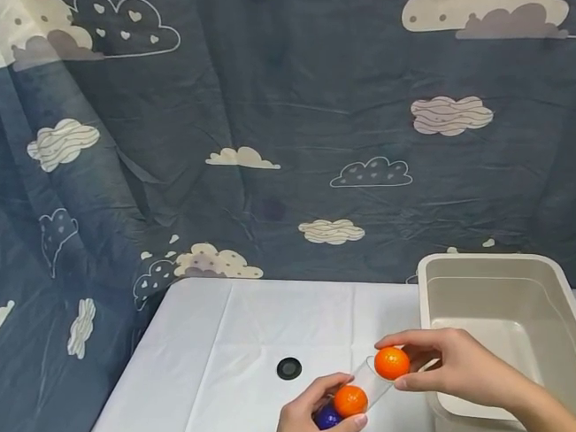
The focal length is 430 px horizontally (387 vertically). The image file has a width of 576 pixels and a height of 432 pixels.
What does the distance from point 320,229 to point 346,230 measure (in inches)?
1.94

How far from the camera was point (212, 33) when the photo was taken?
61.6cm

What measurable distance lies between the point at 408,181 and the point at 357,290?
12.15 inches

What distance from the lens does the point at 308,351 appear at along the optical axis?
30.77 inches

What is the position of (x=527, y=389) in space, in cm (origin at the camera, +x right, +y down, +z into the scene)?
(23.5, 18.9, 39.5)

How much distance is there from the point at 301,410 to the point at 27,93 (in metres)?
0.583

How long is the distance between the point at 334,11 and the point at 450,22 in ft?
0.499

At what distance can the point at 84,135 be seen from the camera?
709 millimetres

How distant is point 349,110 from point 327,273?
0.406m

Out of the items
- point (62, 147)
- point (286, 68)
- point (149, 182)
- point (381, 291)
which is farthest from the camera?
point (381, 291)

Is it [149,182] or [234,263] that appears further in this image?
[234,263]

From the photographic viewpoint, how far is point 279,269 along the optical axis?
35.70 inches

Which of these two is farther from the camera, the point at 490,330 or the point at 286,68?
the point at 490,330

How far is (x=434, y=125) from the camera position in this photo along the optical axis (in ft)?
2.092

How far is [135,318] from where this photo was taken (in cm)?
88.9

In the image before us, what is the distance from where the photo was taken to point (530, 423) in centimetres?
39.2

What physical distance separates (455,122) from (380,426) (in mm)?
534

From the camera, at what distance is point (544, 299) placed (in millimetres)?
657

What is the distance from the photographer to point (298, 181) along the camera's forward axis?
2.455 ft

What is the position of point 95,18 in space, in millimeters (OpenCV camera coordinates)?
(-248, -284, 594)

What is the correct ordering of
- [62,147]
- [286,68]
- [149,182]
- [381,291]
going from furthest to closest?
[381,291] → [149,182] → [62,147] → [286,68]

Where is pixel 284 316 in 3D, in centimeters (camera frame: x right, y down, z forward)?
(-0.6, 22.2, 85.4)

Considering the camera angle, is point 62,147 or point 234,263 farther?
point 234,263
